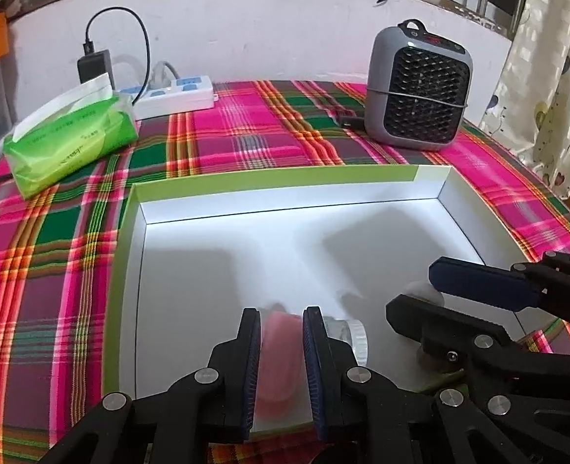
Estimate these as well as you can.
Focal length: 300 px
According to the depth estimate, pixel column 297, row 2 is 15.3 inches from the camera.
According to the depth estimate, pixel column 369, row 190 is 8.6 inches from the camera.
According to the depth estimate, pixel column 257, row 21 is 15.8 inches from the camera.
